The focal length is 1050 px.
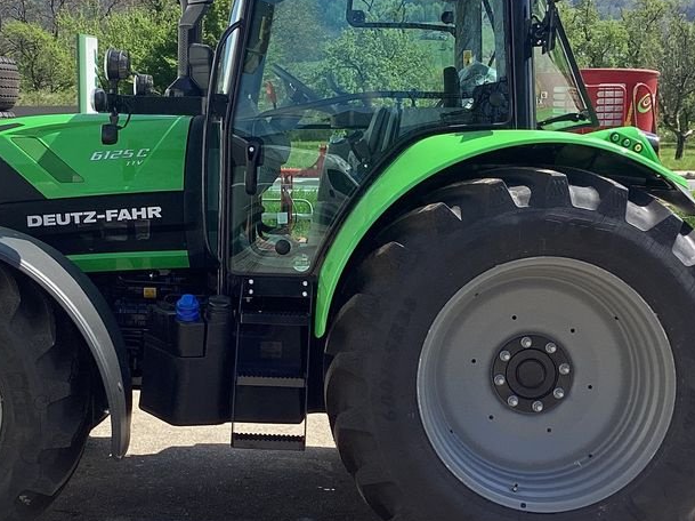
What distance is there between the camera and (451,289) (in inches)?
153

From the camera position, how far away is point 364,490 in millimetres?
3929

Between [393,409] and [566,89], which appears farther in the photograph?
[566,89]

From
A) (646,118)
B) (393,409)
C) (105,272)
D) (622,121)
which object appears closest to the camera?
(393,409)

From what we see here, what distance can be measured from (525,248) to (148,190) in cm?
163

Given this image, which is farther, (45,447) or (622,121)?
(622,121)

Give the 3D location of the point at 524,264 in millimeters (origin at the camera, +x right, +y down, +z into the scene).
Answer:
(654, 15, 3962)

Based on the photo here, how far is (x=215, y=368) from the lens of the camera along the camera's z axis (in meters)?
4.20

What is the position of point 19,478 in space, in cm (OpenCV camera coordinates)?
(-124, 83, 390)

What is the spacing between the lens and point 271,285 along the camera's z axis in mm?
4309

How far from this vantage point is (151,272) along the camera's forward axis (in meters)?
4.60

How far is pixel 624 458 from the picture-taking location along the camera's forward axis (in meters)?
4.12

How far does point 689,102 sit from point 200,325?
56895 millimetres

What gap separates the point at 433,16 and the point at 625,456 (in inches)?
74.5

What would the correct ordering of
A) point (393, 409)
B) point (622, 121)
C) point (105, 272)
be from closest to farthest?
point (393, 409) < point (105, 272) < point (622, 121)

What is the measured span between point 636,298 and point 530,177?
1.97 feet

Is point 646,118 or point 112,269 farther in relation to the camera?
point 646,118

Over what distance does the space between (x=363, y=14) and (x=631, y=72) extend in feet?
22.9

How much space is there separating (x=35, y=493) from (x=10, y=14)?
52.9 metres

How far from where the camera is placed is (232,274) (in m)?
4.32

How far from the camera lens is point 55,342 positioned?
3.96m

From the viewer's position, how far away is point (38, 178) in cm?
445

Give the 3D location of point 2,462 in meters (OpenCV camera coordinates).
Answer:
(-1.31, 0.77, 3.92)
